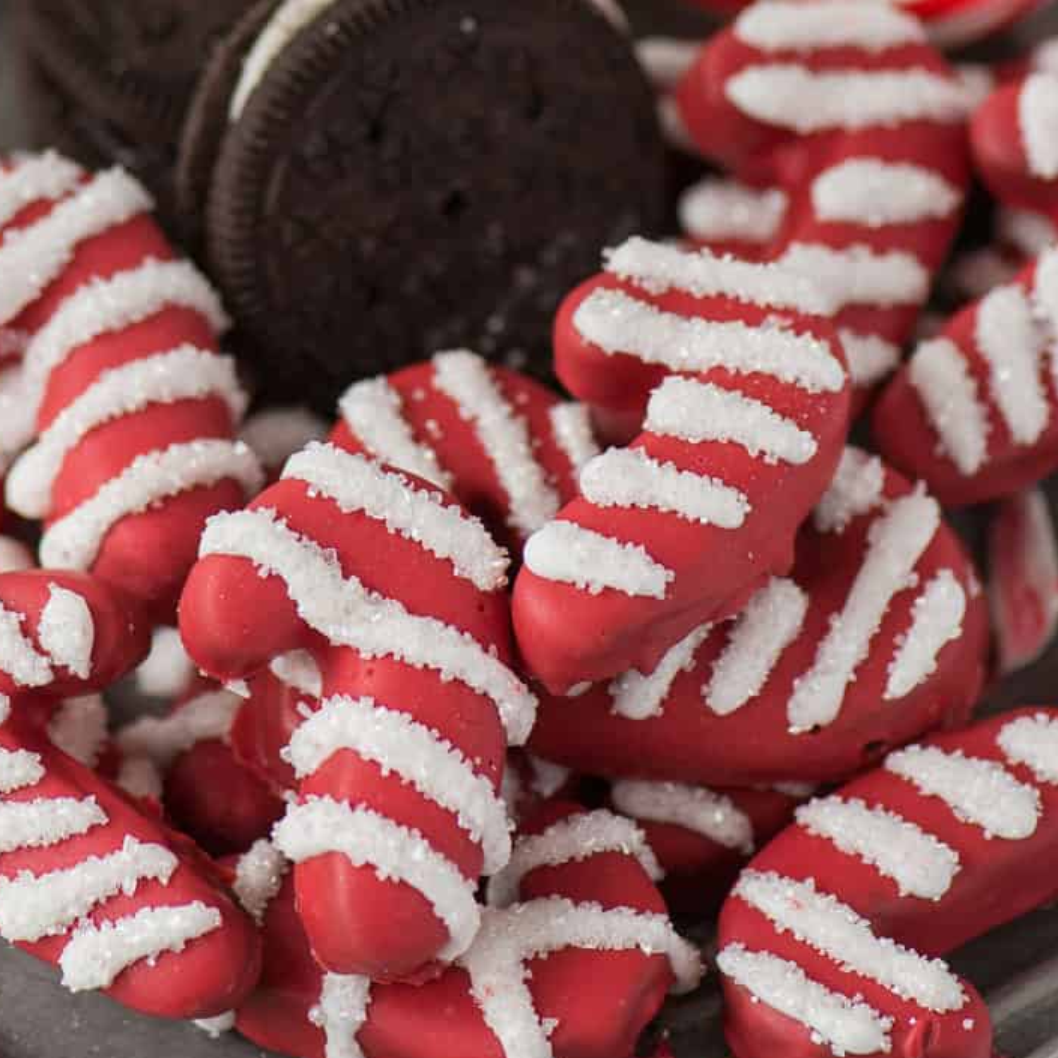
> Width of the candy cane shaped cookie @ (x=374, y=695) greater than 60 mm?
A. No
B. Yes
A
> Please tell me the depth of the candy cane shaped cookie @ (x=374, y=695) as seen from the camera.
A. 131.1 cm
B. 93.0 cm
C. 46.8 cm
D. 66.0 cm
C
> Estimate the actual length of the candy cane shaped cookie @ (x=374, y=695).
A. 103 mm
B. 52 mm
B
